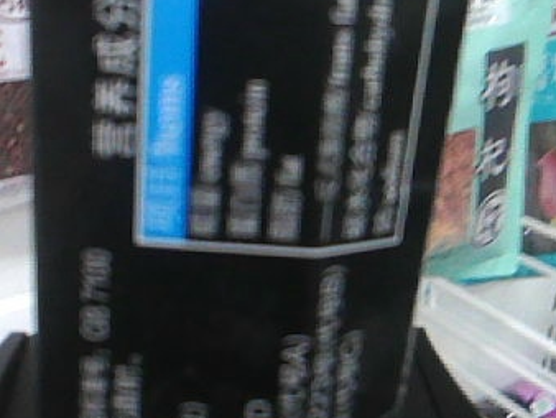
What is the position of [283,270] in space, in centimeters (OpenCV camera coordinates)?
(0.0, 0.6, 7.3)

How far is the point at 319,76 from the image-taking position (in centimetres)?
6.8

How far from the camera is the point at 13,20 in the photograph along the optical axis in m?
0.474

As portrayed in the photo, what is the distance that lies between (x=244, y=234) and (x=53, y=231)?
17 millimetres

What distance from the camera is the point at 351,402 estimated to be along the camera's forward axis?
0.080 meters

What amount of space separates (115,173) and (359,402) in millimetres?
32

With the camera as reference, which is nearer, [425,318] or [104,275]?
[104,275]

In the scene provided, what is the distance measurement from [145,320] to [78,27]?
0.087 ft

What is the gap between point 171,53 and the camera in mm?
66

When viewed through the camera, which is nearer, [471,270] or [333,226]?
[333,226]

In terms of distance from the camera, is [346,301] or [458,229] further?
[458,229]

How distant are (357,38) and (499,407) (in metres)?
1.014

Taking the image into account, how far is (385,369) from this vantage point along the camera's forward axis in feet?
0.261

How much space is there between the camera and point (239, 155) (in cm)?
7.0

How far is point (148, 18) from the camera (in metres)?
0.065

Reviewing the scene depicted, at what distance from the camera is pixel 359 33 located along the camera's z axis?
68mm

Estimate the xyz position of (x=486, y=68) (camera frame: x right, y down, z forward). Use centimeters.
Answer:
(9.8, -6.7, 39.2)

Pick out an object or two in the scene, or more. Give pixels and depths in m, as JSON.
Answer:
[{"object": "mint-green pouch", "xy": [497, 125], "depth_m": 0.408}, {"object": "black-and-blue box", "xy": [252, 140], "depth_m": 0.069}]
